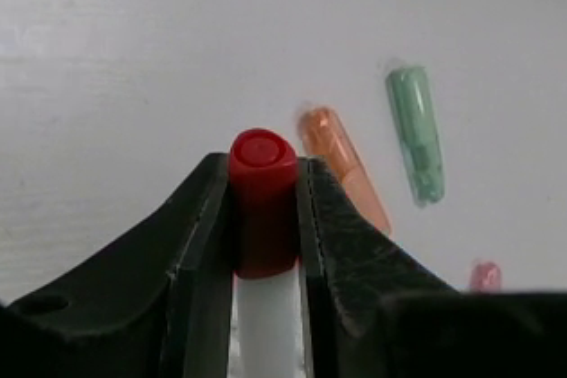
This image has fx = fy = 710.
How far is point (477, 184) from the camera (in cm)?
48.5
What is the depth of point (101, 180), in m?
0.28
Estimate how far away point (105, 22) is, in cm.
29.4
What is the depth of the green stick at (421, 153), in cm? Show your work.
Real span ≈ 8.6 cm
Endpoints: (403, 65), (431, 203)
Span in the image = sqrt((431 - 403)^2 + (203 - 65)^2) = 141 px
Depth = focal length * real span / span in the image = 710 * 8.6 / 141 = 43.3 cm
